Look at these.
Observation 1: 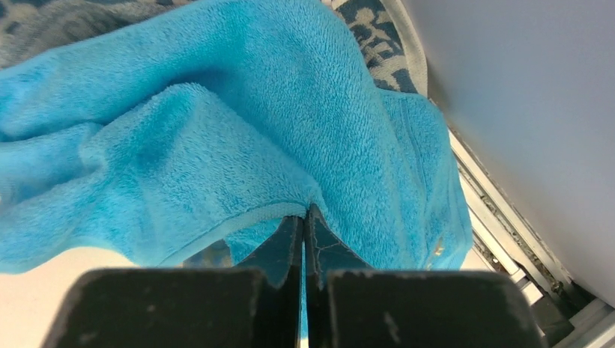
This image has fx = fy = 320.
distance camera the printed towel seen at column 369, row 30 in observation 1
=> 23.1 cm.
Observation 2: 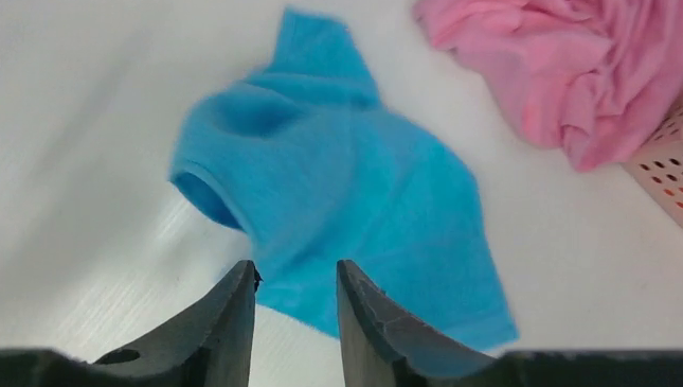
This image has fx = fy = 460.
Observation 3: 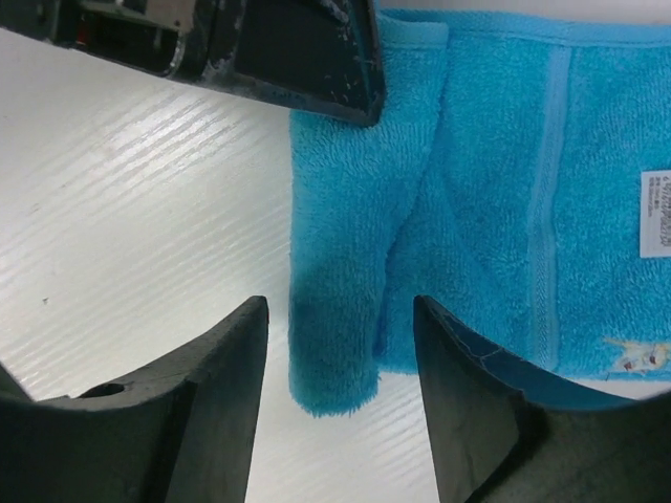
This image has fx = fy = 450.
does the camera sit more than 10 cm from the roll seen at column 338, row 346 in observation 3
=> Yes.
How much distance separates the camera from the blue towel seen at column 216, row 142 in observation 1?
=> 14.3 cm.
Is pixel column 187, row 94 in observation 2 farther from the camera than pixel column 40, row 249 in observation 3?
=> Yes.
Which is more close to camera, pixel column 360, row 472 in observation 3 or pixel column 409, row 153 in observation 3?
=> Pixel column 409, row 153 in observation 3.
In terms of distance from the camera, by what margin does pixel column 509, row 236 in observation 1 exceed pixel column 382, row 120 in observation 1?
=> 16.8 cm.
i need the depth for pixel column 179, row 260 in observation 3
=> 17.6 cm.
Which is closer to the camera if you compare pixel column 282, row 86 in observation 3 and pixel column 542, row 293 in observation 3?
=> Pixel column 282, row 86 in observation 3.
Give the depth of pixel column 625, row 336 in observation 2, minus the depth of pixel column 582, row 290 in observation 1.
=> 9.0 cm.
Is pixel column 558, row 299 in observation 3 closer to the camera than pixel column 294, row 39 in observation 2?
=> Yes.
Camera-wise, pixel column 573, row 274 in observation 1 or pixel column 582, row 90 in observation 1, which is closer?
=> Pixel column 582, row 90 in observation 1.
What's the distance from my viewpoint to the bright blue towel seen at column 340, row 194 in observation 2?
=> 39.2 cm.
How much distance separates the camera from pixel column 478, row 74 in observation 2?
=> 43.2 cm.
